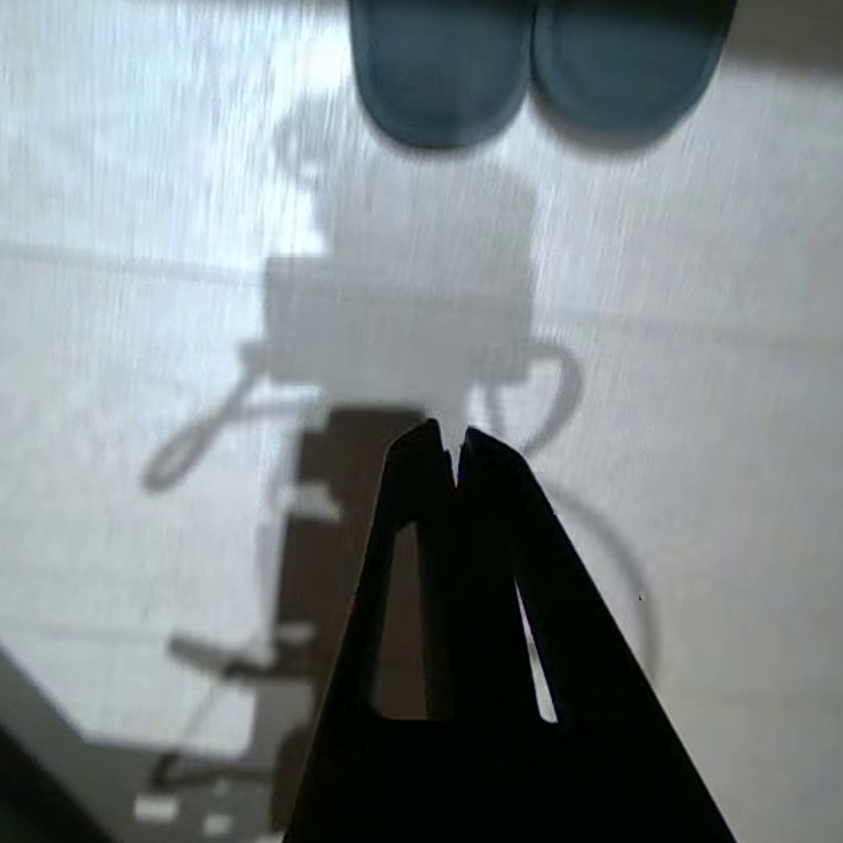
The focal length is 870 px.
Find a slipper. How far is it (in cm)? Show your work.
Location: (438, 48)
Endpoints: (355, 74), (530, 74)
Span in pixels = 530 - 355 = 175 px
True span: about 7.6 cm
Depth = focal length * true span / span in pixels = 870 * 7.6 / 175 = 37.8 cm
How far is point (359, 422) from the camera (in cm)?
43.2
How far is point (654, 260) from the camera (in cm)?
41.2
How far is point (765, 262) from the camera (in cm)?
41.3
